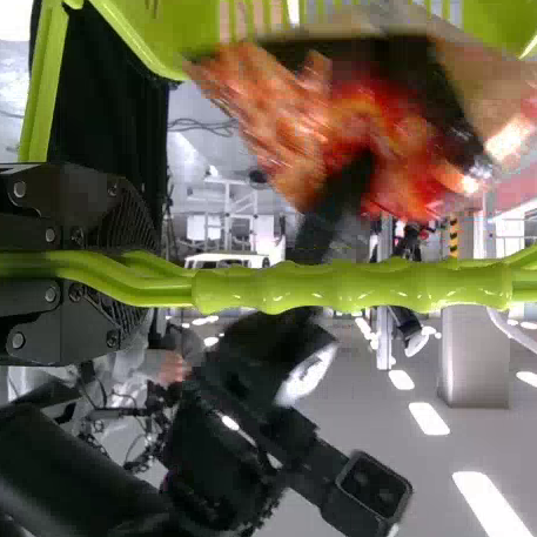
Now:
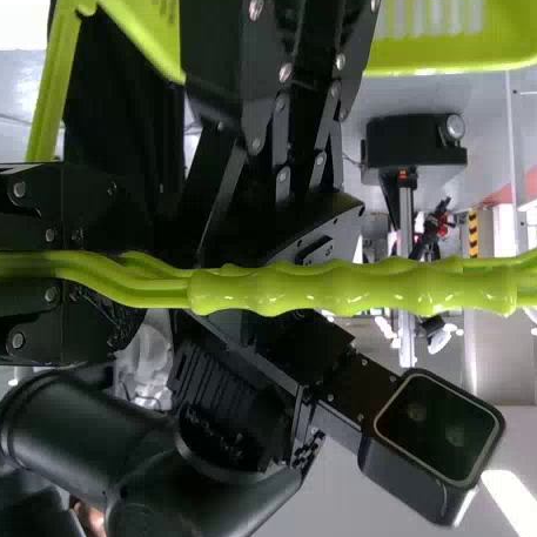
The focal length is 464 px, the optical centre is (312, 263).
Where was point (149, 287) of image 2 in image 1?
moved
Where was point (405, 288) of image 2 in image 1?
moved
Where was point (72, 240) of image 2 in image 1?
on the gripper
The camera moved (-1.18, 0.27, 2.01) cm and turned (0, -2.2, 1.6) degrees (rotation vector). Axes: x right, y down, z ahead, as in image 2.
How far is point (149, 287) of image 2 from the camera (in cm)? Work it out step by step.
Match in image 1: it moved, so can't triangulate
Depth by eye ≈ 13.0 cm
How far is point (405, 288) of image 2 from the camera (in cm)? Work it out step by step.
Match in image 1: it moved, so can't triangulate
Depth by eye ≈ 11.0 cm
